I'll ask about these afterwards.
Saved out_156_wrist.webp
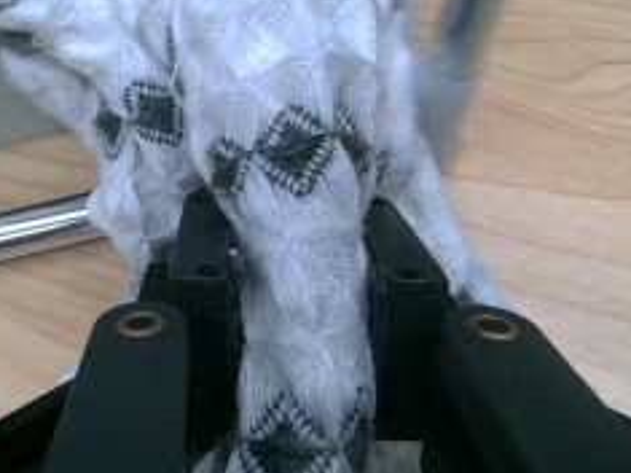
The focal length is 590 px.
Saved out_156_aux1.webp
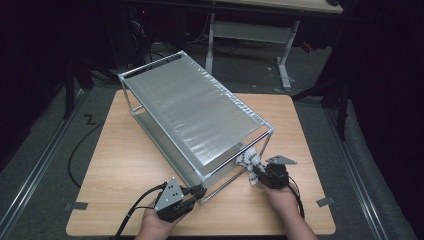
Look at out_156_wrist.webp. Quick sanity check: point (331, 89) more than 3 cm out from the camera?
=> yes
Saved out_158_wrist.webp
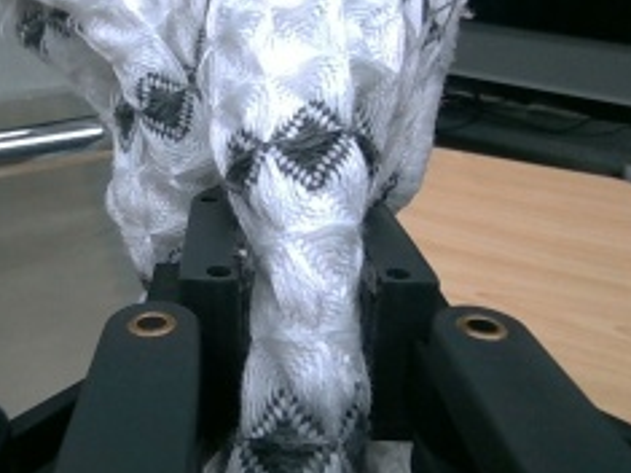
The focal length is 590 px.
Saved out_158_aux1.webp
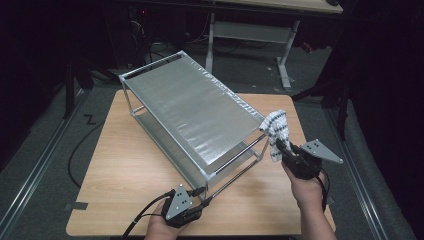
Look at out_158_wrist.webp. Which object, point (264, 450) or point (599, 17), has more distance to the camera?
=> Looks like point (599, 17).
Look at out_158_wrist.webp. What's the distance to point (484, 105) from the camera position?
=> Its depth is about 185.7 cm.
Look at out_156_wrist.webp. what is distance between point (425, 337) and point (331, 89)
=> About 3.4 cm, straight-line.
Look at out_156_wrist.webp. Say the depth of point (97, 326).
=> Approximately 6.7 cm.
